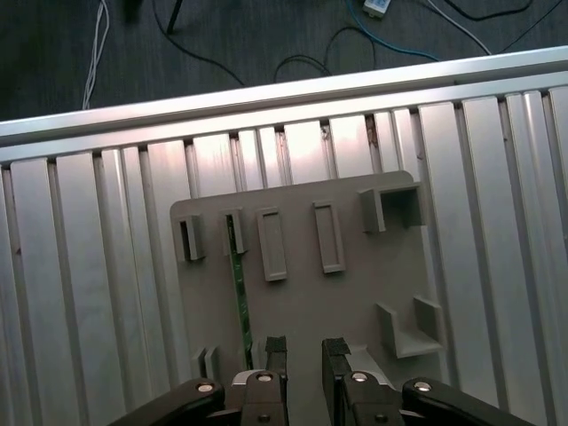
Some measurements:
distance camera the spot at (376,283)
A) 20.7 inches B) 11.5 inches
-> B)
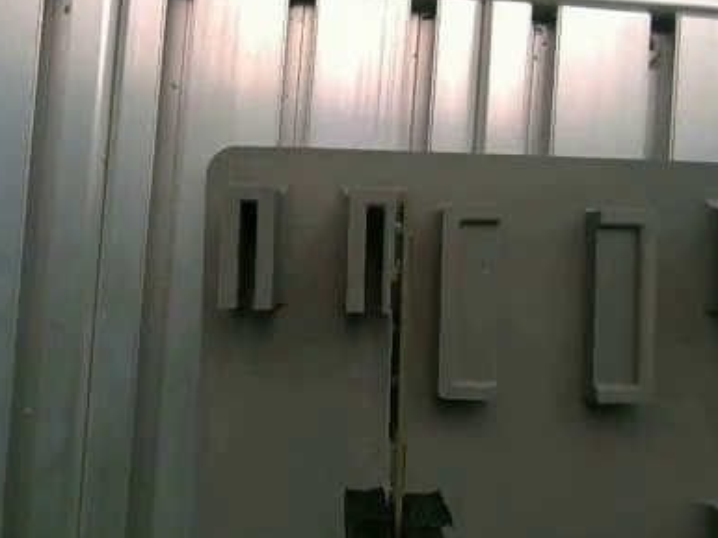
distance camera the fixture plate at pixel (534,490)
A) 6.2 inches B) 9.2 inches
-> B)
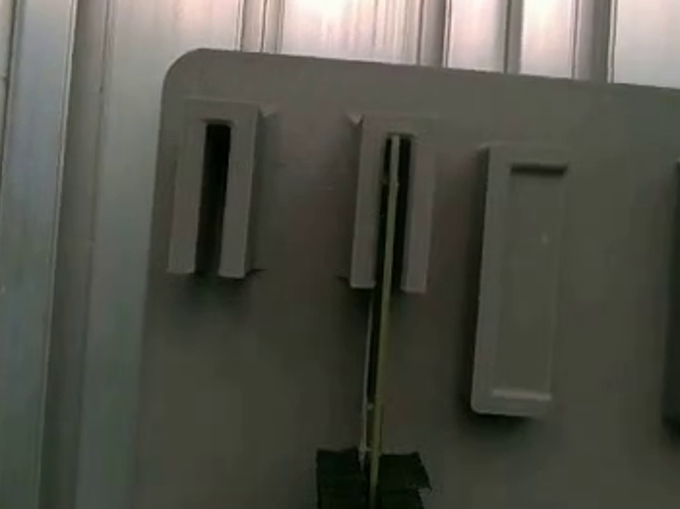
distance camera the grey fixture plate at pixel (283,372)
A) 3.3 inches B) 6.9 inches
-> B)
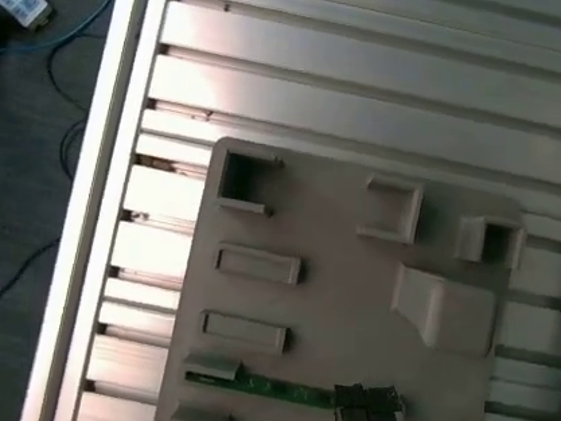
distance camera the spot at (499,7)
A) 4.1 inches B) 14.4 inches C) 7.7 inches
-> B)
